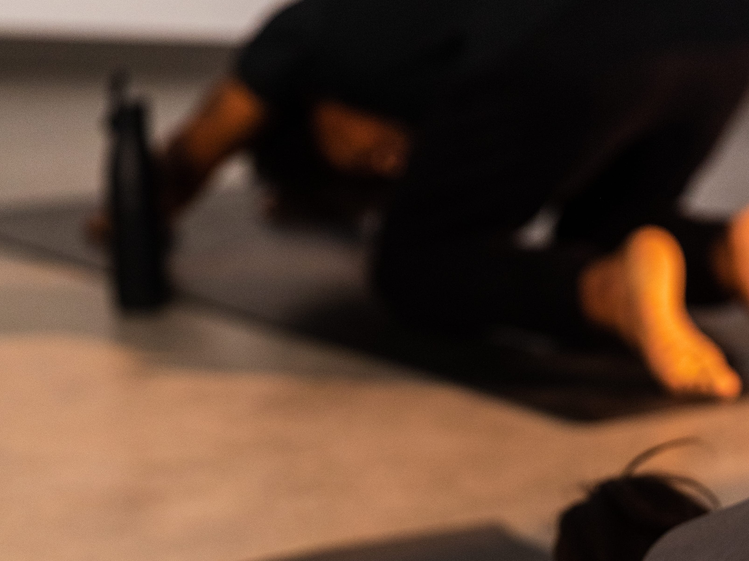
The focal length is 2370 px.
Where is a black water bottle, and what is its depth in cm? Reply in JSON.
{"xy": [134, 207], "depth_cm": 286.6}
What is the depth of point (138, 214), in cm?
288.4
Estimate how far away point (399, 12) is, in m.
2.625
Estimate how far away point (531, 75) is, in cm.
248.8
